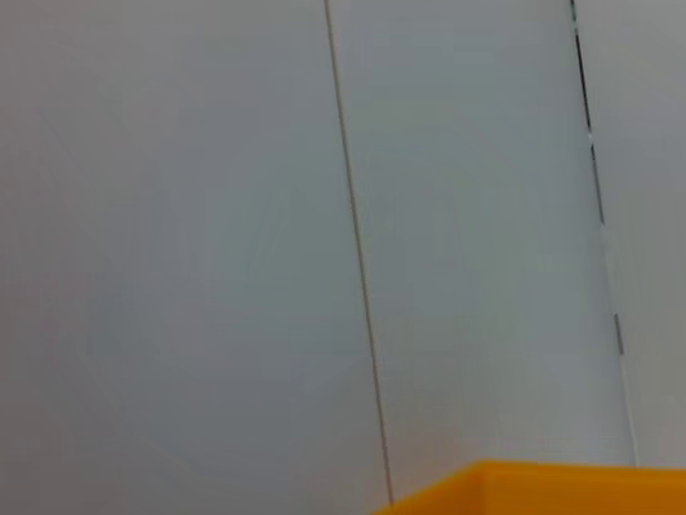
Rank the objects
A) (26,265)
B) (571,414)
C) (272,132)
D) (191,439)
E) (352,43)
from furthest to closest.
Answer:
(571,414) > (352,43) > (272,132) > (191,439) > (26,265)

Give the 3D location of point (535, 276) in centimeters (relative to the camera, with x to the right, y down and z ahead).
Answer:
(16.8, 1.7, 68.2)

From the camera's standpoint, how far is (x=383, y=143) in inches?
21.38

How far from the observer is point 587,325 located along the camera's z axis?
29.29 inches

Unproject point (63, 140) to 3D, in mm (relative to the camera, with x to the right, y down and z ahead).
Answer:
(-127, -54, 365)

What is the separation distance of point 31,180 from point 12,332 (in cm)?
6.7

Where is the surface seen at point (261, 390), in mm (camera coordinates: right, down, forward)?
(-45, 73, 433)

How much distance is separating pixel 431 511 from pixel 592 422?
275 mm

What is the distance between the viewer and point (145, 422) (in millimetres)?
377

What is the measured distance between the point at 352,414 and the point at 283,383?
0.062m

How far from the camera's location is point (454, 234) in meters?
0.595

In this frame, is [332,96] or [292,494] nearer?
[292,494]

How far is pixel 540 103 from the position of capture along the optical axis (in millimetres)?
728

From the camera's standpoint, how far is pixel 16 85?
0.352m

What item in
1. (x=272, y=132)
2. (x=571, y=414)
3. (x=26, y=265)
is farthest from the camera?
(x=571, y=414)

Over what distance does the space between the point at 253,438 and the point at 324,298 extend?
0.098 m

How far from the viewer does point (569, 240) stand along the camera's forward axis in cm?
73.7

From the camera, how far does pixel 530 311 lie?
2.192 ft

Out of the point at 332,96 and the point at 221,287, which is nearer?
the point at 221,287

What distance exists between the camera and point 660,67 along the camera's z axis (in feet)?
2.481

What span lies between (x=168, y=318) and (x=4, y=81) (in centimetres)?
13.1

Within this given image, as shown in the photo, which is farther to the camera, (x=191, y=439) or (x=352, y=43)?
(x=352, y=43)

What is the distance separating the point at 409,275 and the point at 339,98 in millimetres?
130
